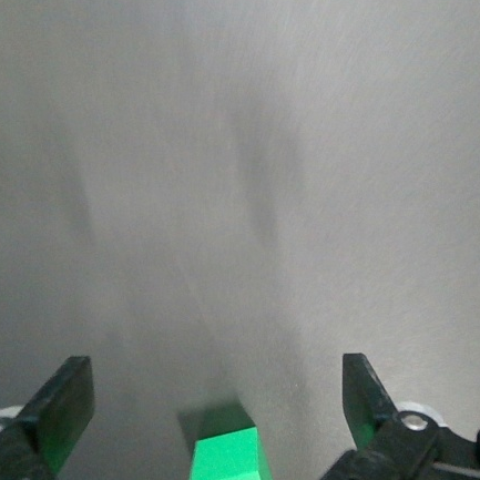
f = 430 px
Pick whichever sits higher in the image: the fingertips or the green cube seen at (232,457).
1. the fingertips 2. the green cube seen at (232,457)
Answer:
1
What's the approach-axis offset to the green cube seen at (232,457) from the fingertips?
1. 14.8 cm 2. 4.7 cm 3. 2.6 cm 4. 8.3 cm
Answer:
2
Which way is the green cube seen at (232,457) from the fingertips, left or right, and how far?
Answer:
0.3 cm to the right
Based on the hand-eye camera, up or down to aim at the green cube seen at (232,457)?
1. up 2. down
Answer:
2
